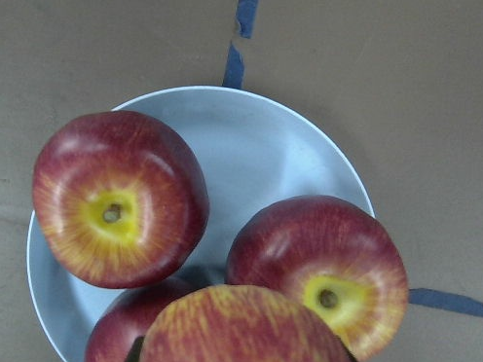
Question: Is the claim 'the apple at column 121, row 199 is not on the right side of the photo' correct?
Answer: yes

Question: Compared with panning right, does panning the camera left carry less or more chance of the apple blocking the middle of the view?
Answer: more

